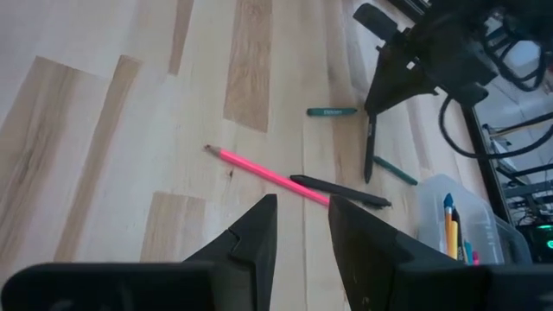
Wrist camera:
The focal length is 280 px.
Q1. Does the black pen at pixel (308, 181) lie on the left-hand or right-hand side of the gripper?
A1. right

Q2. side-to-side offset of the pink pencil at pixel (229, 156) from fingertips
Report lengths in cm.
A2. left: 5.0 cm

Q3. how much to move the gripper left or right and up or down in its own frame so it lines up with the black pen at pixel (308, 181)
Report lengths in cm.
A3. right: 1.9 cm; down: 6.2 cm

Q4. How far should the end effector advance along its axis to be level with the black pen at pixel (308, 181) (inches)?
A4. 5.9 in

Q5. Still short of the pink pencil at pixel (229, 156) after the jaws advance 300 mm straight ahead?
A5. no

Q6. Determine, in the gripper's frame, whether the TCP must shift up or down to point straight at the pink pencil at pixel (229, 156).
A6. down

